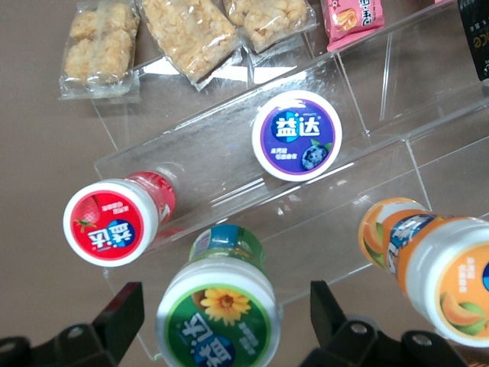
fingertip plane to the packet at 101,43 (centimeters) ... 15.5
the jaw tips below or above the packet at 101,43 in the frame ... below
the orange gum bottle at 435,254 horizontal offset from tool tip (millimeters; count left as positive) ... -92
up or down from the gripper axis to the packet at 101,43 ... up
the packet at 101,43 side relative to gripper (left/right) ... left
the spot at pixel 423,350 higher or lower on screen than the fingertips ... lower
